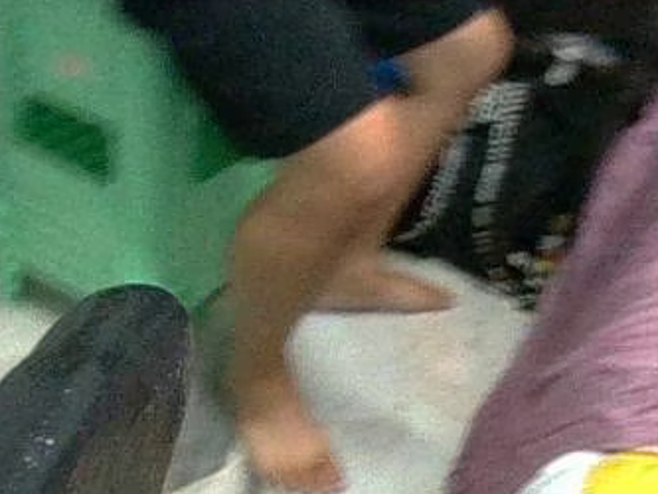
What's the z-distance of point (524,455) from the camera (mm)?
548
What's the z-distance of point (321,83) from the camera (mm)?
707
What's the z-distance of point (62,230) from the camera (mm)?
1019
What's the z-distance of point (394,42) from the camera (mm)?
904
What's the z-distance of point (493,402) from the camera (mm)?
931
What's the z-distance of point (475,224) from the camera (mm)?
1174
